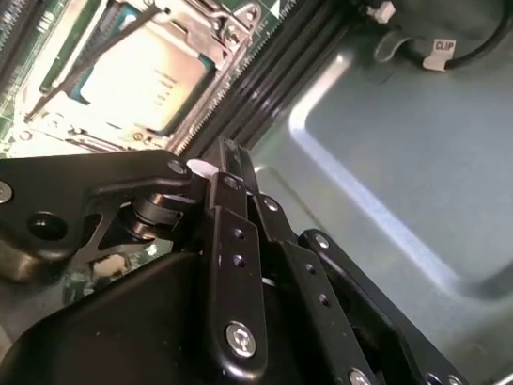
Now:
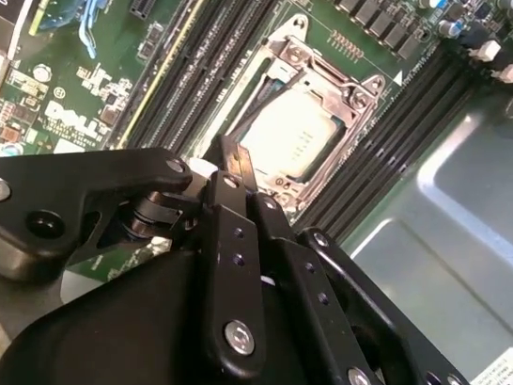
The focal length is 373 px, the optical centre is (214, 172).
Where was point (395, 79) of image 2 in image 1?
[271, 10]
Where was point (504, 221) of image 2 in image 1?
[368, 172]
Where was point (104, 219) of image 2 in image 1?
on the gripper
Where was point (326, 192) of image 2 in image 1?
[194, 144]
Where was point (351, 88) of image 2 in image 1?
[223, 20]
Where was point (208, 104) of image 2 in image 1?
[24, 34]
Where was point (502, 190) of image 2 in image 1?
[368, 139]
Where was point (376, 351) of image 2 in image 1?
on the gripper
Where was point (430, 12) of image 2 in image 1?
out of view
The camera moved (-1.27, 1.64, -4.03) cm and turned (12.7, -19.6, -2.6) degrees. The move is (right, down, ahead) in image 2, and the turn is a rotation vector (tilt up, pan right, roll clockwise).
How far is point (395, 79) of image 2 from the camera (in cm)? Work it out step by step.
In image 1: (271, 10)
Lens distortion: small
With the camera's turn undone = (271, 10) rotated by (-12.7, 19.6, 2.6) degrees = (412, 94)
Parallax in x = 412 - 395 = 17 px
Pixels from centre = 412 - 214 = 198 px
Depth = (focal length * move right - pixels from centre * move ahead) / parallax = (373 * (-1.27) - 198 * (-4.03)) / 17 = (-473.71 - (-797.94)) / 17 = 324.23 / 17 = 19.1 cm
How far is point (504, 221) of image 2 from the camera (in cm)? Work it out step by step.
In image 1: (368, 172)
Lens distortion: small
With the camera's turn undone = (368, 172) rotated by (-12.7, 19.6, 2.6) degrees = (557, 280)
Parallax in y = 280 - 221 = 59 px
Pixels from centre = 280 - 172 = 108 px
Depth = (focal length * move down - pixels from centre * move ahead) / parallax = (373 * 1.64 - 108 * (-4.03)) / 59 = (611.72 - (-435.24)) / 59 = 1046.96 / 59 = 17.7 cm
